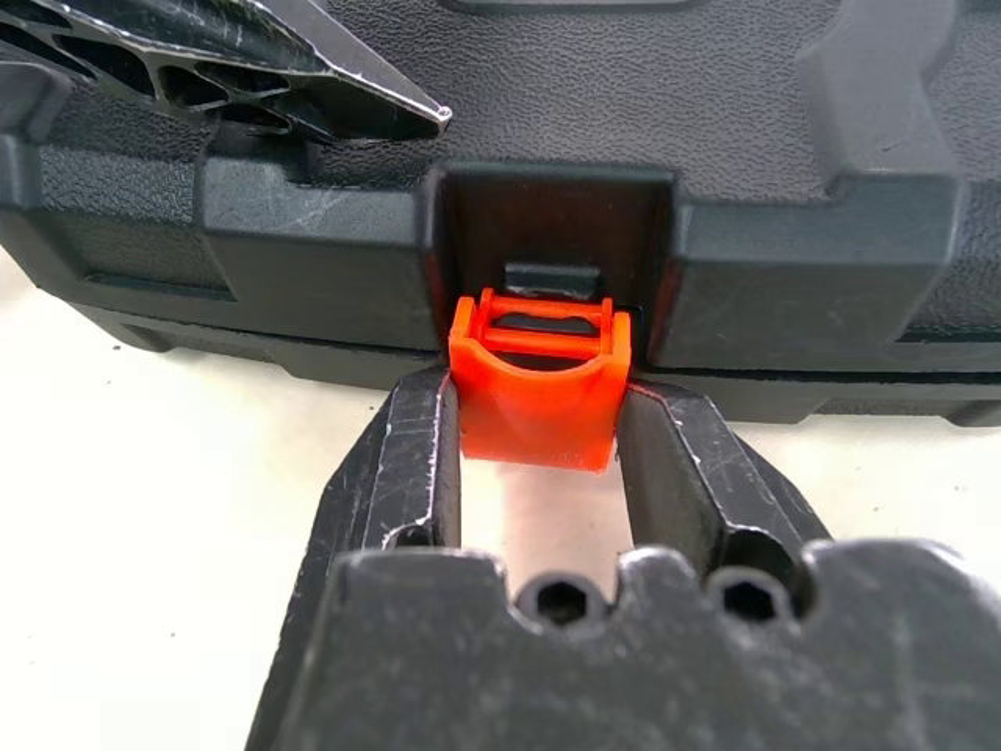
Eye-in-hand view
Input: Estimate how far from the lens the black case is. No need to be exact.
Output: 88 mm
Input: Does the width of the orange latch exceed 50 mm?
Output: No
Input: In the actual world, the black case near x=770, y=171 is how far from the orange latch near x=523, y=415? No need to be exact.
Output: 50 mm
